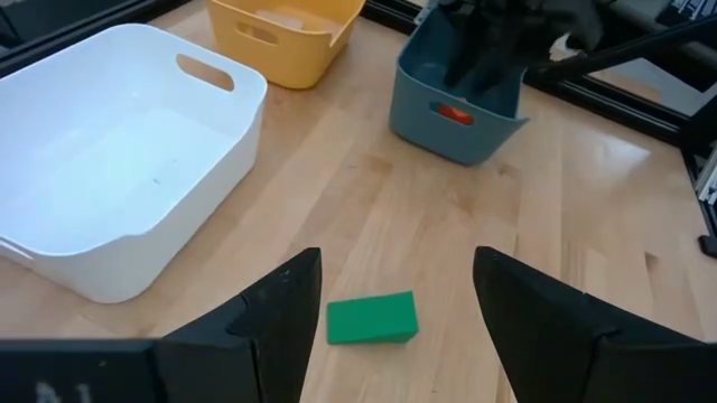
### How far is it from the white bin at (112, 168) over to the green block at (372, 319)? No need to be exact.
roughly 244 millimetres

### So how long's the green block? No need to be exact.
roughly 64 millimetres

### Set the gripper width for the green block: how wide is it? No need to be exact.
roughly 32 millimetres

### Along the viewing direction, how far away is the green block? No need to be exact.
roughly 258 millimetres

